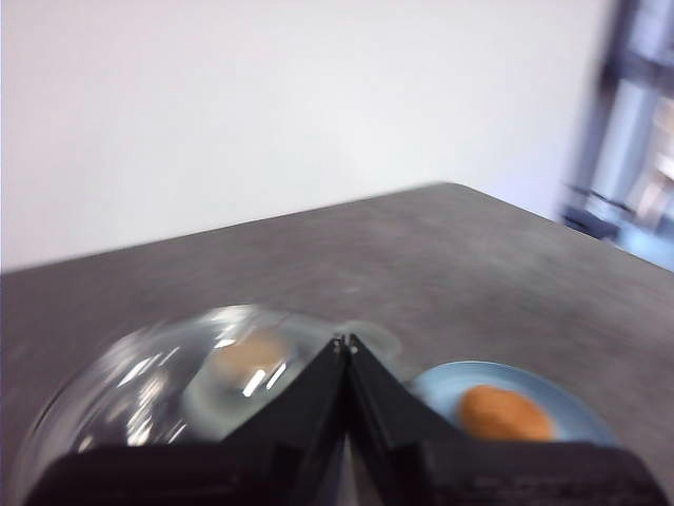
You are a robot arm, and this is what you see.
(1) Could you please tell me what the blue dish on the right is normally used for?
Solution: Holding or serving food
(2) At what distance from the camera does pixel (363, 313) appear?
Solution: about 656 mm
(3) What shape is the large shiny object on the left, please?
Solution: Round
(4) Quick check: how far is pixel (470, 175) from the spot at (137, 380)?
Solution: about 1046 mm
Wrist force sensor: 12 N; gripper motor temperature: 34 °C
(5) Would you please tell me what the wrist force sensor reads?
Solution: 12 N
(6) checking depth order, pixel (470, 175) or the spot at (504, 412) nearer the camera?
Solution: the spot at (504, 412)
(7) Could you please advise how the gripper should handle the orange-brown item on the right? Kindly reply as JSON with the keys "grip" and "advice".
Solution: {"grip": "gentle", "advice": "Close the fingers slowly around its sides and avoid squeezing hard, as it may be soft."}
